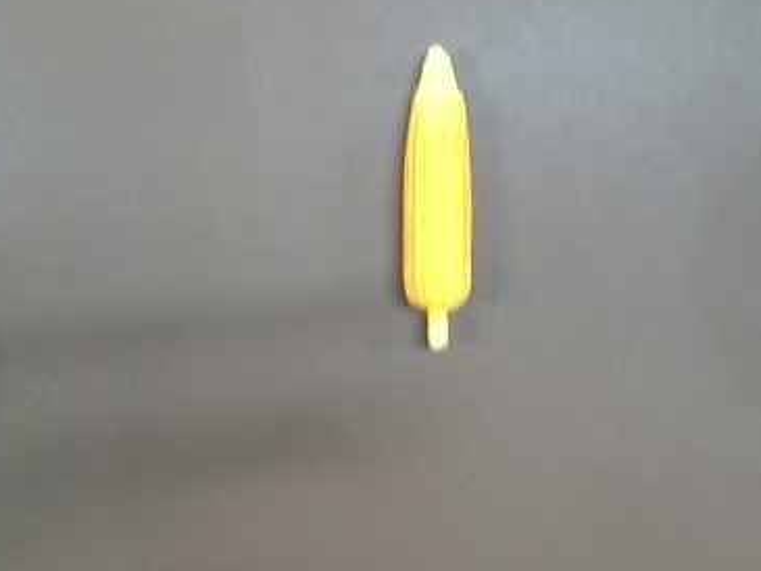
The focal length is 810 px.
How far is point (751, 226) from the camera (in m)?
0.589
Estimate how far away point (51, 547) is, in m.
0.657
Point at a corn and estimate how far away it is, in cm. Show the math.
Position in the image: (436, 201)
Endpoints: (437, 44), (437, 351)
Apparent size = 351 - 44 = 307 px
Actual size ~ 21.8 cm
Distance from the camera = focal length * actual size / apparent size = 810 * 21.8 / 307 = 57.5 cm
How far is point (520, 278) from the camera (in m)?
0.604
